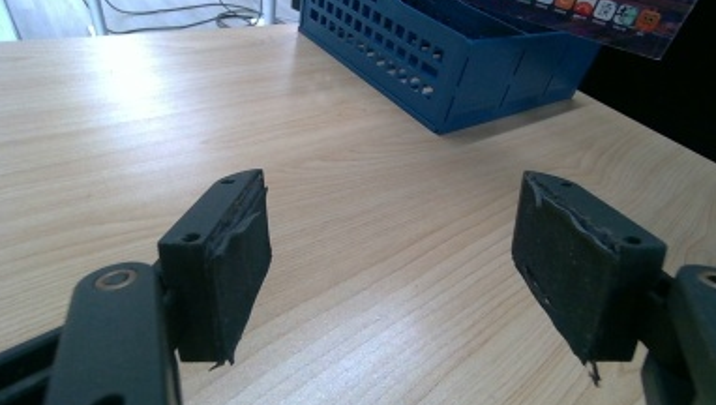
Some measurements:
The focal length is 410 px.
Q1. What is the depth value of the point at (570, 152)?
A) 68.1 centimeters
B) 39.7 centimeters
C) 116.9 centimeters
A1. B)

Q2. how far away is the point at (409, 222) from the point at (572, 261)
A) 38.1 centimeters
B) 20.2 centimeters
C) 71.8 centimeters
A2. B)

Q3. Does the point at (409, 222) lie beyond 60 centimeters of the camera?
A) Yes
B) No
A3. B)

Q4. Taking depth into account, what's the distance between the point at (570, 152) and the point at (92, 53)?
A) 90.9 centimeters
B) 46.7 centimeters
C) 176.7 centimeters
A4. B)

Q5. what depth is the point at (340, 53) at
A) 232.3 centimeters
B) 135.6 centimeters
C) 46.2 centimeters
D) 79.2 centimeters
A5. C)

